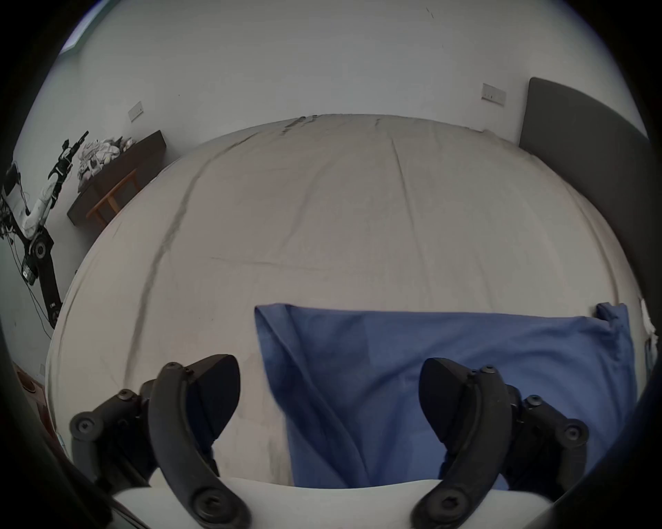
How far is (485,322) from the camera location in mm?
138

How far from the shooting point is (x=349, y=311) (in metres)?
0.166

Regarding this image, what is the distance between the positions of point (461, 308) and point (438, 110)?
1.086m

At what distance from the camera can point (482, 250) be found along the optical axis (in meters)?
0.195

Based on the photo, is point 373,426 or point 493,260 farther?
point 493,260

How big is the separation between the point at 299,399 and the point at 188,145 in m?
1.453

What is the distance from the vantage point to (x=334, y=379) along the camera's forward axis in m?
0.131

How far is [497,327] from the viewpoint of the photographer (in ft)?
0.436

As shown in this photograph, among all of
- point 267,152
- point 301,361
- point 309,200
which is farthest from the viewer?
point 267,152

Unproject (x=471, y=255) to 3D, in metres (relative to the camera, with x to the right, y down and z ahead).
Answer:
(0.165, -0.012, 0.192)

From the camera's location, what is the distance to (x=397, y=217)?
0.242m

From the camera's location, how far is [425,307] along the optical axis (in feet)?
0.528

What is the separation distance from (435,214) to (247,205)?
0.949ft

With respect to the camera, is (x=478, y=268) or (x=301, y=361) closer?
(x=301, y=361)

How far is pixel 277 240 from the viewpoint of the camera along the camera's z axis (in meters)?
0.233

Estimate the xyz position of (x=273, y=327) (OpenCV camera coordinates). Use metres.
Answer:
(-0.049, 0.052, 0.156)

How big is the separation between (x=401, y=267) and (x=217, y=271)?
0.209m

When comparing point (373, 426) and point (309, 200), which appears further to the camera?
point (309, 200)

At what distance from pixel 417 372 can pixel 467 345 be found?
0.167 feet

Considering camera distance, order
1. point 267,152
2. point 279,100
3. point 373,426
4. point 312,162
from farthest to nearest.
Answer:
point 279,100
point 267,152
point 312,162
point 373,426

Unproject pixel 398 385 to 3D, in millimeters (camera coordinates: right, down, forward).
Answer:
(49, 88, 121)

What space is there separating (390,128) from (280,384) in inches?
30.04

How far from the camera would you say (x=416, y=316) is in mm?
154
